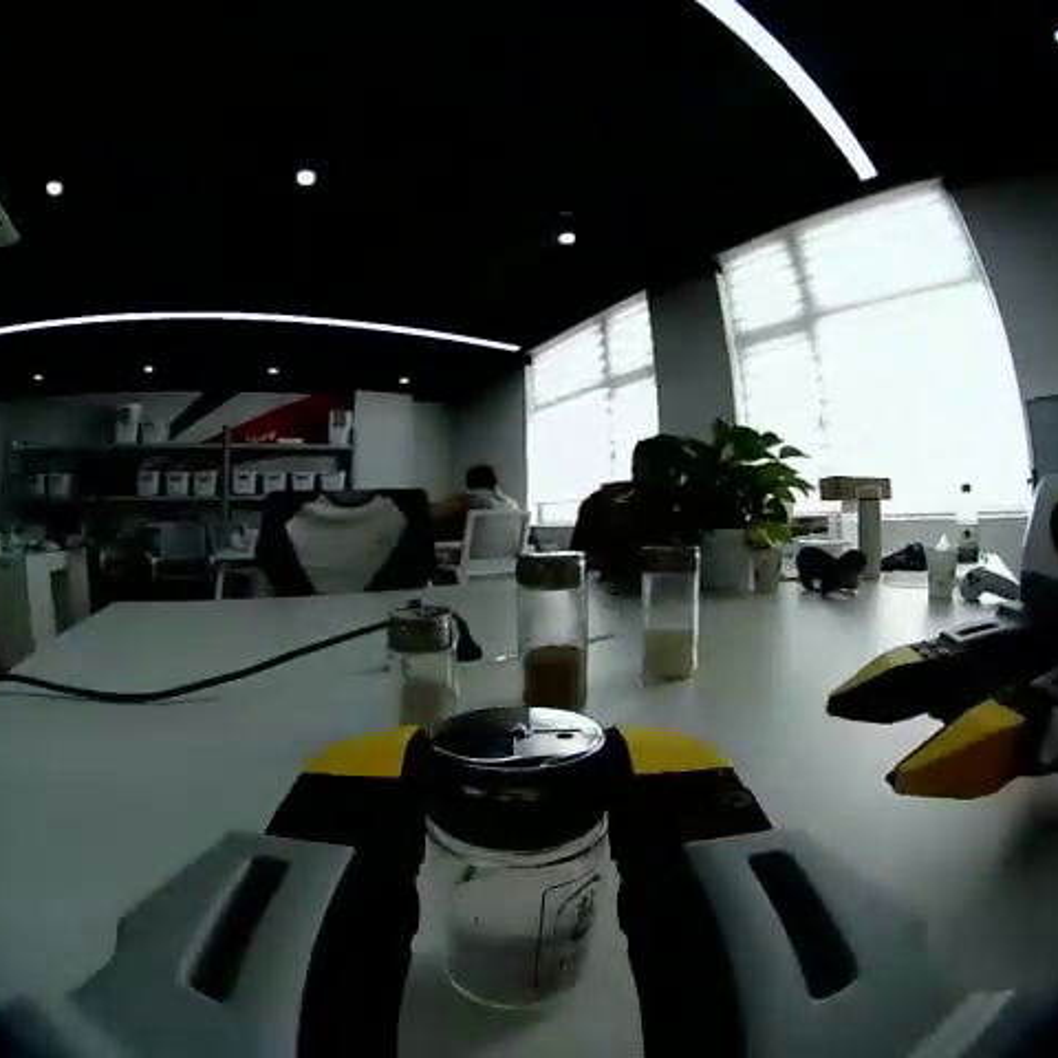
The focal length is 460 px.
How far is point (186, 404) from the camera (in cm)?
410.6
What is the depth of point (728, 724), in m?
0.286
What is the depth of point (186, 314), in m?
2.568
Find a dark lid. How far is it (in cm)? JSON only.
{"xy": [516, 776], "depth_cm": 8.8}
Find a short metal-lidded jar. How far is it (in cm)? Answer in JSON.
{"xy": [419, 629], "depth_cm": 28.0}
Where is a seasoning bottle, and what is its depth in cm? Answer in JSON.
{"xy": [552, 578], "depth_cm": 33.5}
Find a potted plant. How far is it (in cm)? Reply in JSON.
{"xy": [741, 490], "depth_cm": 87.0}
